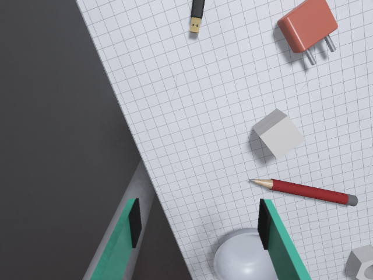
Which way must you shift to be aligned with the marker located at (308, 191): left or right?
right
how far to the cube located at (278, 133) from gripper tips in each direction
right: 0.073 m, up: 0.027 m and forward: 0.085 m
Left/right offset of the nut located at (361, 262) with respect to the end effector?
right: 0.193 m
